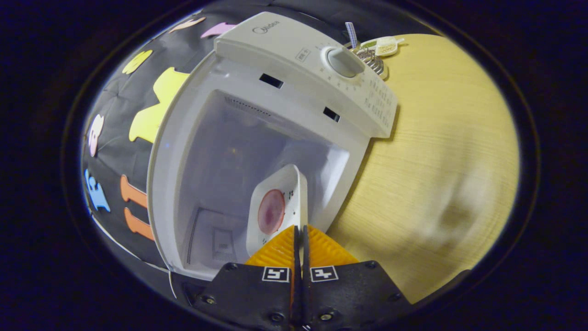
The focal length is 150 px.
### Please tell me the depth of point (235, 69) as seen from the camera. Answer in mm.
~93 millimetres

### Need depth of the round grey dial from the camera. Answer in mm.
~100 millimetres

